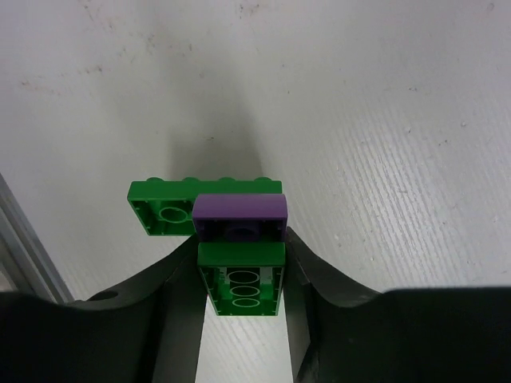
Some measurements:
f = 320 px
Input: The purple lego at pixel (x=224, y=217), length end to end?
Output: 32 mm
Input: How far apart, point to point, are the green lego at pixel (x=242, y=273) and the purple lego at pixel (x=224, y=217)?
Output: 33 mm
